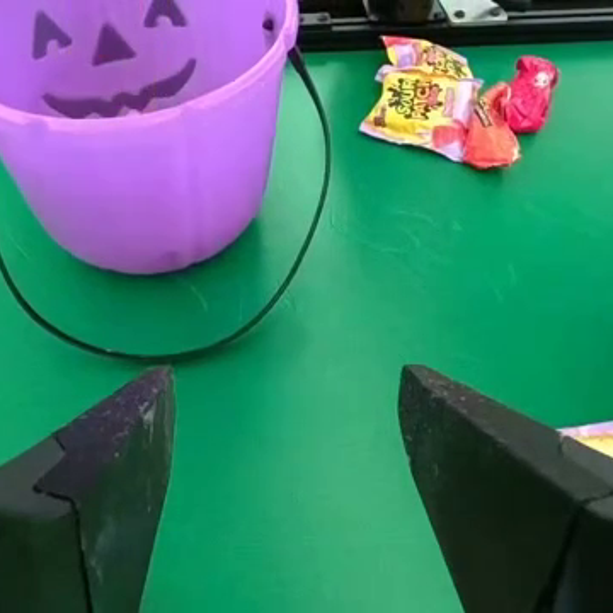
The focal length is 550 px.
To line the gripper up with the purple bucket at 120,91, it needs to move 9.0 centimeters left.
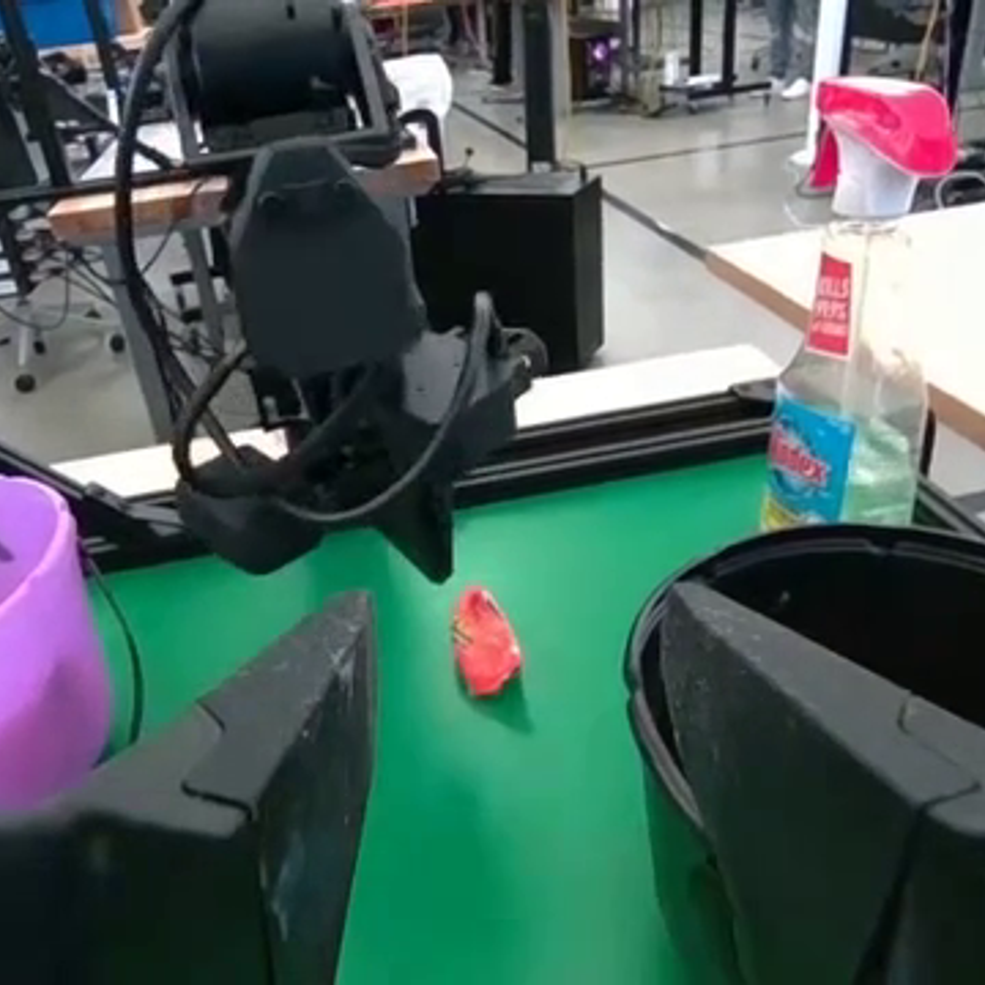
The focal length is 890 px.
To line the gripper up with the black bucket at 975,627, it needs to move 19.7 centimeters right.
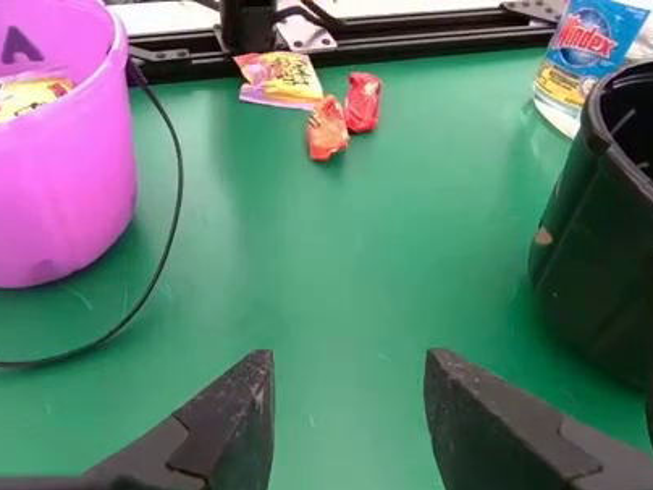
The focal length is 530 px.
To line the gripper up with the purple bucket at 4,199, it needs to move 16.0 centimeters left.
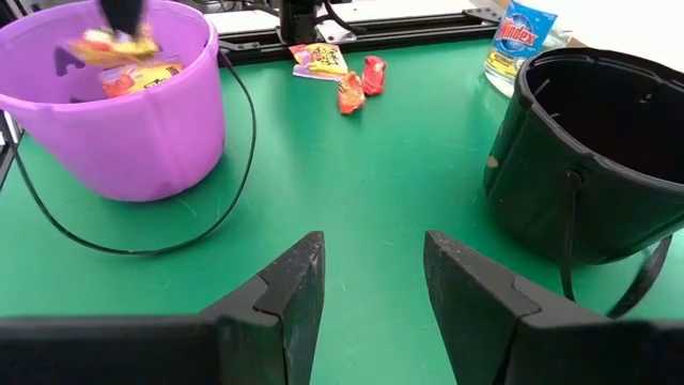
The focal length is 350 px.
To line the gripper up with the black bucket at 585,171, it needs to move 15.3 centimeters right.
